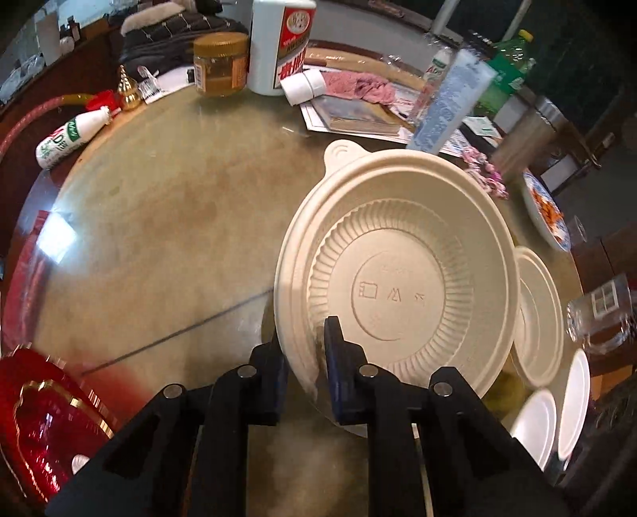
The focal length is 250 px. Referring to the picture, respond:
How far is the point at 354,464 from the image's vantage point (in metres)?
0.150

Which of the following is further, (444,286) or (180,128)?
(180,128)

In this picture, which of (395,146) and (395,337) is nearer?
(395,337)

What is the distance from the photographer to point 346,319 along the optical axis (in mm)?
137

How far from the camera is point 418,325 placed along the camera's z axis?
14.2 cm

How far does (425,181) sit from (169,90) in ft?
1.356

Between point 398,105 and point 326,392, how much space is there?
417mm

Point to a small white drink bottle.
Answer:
(69, 137)

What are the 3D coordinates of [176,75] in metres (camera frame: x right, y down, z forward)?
(-0.237, -0.336, 0.303)

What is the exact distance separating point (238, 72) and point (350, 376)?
1.099 ft

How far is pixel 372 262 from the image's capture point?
142mm

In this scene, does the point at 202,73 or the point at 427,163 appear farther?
the point at 202,73

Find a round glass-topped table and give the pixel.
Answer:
(167, 222)

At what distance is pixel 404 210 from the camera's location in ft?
0.462

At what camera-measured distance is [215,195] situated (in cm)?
22.4

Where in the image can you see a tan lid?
[221, 44]

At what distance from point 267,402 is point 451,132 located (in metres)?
0.287

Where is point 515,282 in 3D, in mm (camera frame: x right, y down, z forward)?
(127, 13, 109)

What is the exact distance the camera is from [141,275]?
180 millimetres

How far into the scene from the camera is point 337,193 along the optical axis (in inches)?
4.19

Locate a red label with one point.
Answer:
(284,44)
